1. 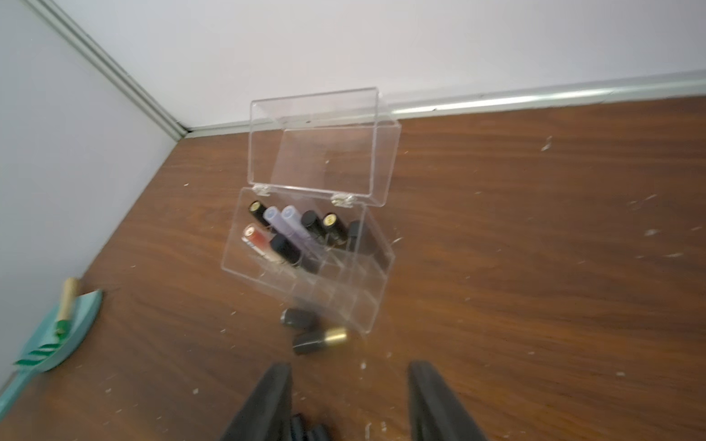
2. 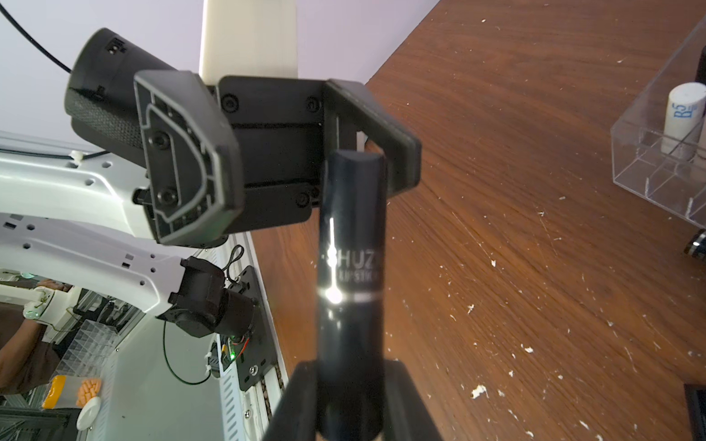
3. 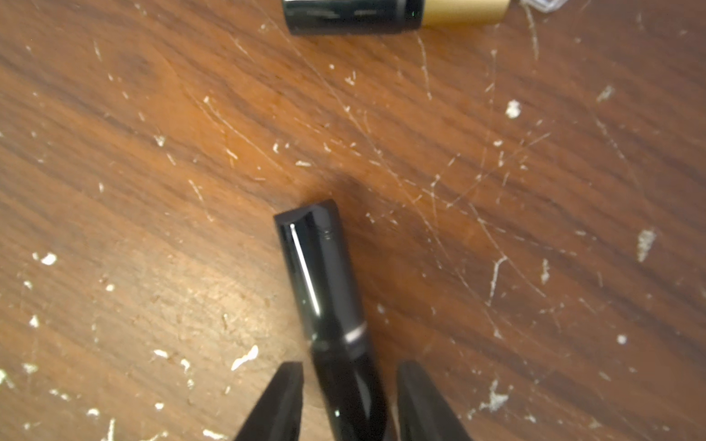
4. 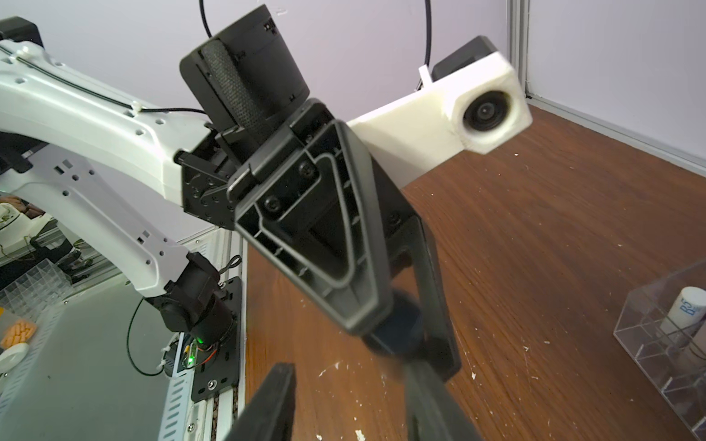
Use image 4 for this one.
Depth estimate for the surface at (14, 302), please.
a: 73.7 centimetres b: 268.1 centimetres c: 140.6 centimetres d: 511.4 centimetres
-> a
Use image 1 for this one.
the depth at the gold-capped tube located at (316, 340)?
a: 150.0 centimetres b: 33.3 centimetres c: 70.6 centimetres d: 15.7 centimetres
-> b
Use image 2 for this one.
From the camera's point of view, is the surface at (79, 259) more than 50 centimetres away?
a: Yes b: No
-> b
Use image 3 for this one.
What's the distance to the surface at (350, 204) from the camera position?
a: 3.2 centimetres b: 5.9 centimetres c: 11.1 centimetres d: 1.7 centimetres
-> c
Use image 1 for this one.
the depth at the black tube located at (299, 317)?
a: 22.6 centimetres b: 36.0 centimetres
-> b
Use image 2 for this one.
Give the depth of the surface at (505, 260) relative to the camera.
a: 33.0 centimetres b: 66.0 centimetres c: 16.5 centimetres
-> a
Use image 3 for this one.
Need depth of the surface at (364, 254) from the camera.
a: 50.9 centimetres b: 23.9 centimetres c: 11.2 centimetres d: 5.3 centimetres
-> c
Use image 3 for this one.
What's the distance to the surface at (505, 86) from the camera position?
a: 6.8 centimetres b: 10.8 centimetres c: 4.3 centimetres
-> b
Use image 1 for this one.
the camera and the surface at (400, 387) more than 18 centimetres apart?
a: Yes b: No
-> a
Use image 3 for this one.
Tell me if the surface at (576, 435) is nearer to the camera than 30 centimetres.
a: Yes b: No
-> a
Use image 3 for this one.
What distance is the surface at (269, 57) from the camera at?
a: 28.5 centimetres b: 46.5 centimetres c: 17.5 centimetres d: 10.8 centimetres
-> d
